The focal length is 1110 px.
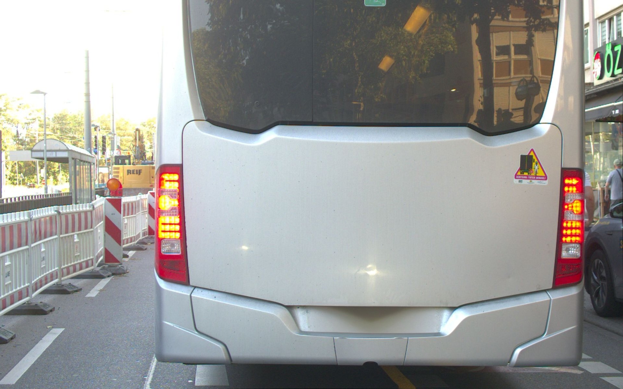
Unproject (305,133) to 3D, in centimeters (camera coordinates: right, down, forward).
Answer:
(-2, -32, 635)

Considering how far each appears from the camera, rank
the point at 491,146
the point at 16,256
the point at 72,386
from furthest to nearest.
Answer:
1. the point at 16,256
2. the point at 72,386
3. the point at 491,146

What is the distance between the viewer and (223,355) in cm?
628

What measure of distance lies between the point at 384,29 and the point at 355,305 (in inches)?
61.4

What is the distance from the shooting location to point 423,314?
6.29 metres

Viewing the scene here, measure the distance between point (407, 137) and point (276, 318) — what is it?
1257 millimetres

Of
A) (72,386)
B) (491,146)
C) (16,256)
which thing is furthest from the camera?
(16,256)

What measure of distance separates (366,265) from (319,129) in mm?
805

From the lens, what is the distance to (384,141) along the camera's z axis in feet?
20.5

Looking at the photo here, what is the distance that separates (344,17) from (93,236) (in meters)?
10.5

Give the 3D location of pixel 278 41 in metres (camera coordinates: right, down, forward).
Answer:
(-0.17, -0.83, 6.23)

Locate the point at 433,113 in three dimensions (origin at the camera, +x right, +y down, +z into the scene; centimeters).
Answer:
(70, -43, 625)

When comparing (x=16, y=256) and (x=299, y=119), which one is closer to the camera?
(x=299, y=119)

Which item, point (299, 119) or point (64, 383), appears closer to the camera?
point (299, 119)

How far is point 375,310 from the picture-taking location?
6.24m

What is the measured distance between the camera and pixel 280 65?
628 cm

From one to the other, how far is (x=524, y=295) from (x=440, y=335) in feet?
1.73

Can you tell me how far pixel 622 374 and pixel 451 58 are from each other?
373 centimetres

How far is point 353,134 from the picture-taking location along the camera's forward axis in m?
6.32

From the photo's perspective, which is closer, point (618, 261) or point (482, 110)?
point (482, 110)

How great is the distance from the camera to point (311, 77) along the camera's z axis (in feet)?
20.6

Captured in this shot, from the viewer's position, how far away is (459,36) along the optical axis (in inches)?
247

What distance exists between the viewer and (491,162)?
20.5 feet
